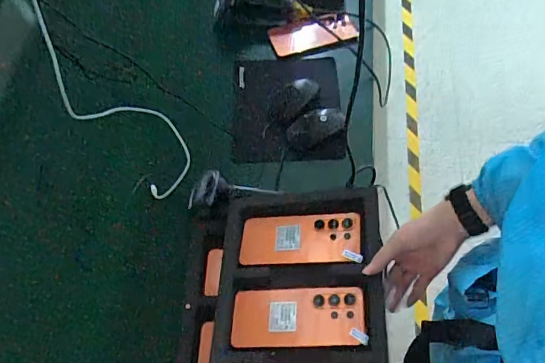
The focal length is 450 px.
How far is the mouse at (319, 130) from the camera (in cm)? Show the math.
Endpoints: (288, 144), (342, 112)
Actual size ≈ 11.1 cm
Size in pixels = √((342 - 288)² + (144 - 112)²) = 63 px
Depth = focal length × actual size / size in pixels = 450 × 11.1 / 63 = 79.3 cm
